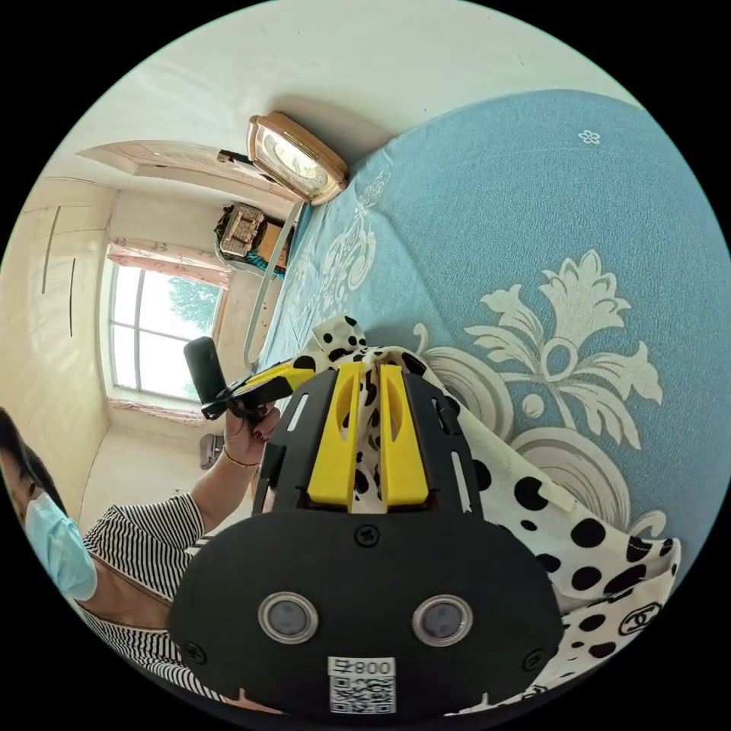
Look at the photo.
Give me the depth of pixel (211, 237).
Approx. 78.1 inches.
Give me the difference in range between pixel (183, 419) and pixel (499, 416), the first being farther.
Approx. 108.9 inches.
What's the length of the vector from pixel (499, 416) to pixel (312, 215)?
Approx. 37.4 inches.
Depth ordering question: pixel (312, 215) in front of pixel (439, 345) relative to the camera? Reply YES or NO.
NO.
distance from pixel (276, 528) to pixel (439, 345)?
Approx. 6.4 inches.
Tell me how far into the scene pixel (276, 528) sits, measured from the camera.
Approx. 1.7 inches.
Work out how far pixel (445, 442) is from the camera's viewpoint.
Approx. 3.0 inches.
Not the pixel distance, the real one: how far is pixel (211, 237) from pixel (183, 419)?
Approx. 118.4 inches.
